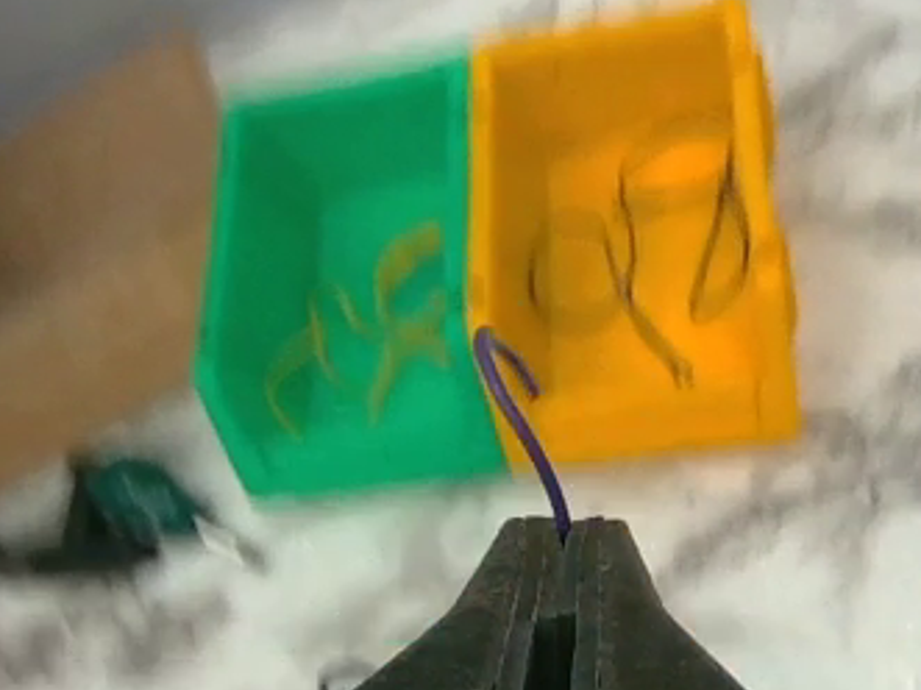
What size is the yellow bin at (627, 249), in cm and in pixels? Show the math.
Physical size ≈ 18.4 cm
Opposite edges: (596, 22), (648, 456)
Apparent size = √((648 - 596)² + (456 - 22)²) = 437 px
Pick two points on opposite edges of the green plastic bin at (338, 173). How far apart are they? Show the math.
Physical size ≈ 17.9 cm
Opposite edges: (320, 86), (356, 488)
Apparent size = √((356 - 320)² + (488 - 86)²) = 404 px
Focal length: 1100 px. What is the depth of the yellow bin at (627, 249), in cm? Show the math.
Distance from the camera = focal length × physical size / apparent size = 1100 × 18.4 / 437 = 46.3 cm
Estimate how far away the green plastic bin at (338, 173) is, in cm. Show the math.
Distance from the camera = focal length × physical size / apparent size = 1100 × 17.9 / 404 = 48.7 cm
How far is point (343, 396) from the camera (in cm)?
51.4
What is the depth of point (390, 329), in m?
0.52
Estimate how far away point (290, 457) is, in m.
0.46
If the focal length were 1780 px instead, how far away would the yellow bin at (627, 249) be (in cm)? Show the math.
Distance from the camera = focal length × physical size / apparent size = 1780 × 18.4 / 437 = 74.9 cm
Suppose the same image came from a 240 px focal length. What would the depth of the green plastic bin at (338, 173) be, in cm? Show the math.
Distance from the camera = focal length × physical size / apparent size = 240 × 17.9 / 404 = 10.6 cm
